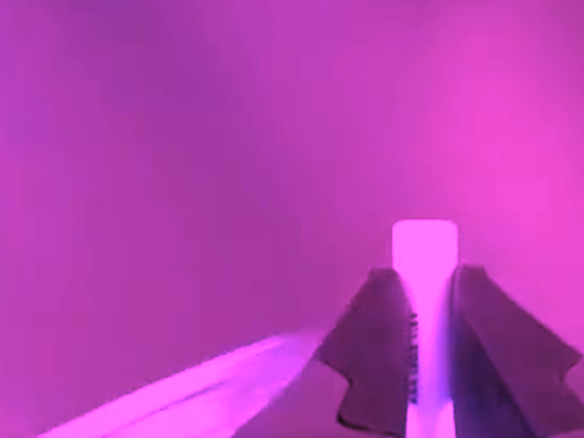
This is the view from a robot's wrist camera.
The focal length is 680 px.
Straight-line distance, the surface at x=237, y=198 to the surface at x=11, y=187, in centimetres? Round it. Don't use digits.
twelve centimetres
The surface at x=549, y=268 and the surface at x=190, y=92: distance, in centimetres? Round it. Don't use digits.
twenty centimetres
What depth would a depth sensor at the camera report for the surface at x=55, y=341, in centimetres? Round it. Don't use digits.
thirty-four centimetres
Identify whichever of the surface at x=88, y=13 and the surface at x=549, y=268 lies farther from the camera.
the surface at x=88, y=13
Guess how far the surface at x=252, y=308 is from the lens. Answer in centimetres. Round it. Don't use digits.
thirty-two centimetres
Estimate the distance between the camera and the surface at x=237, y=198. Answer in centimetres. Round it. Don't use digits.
thirty-three centimetres
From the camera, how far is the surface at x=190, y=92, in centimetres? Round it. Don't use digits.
thirty-five centimetres
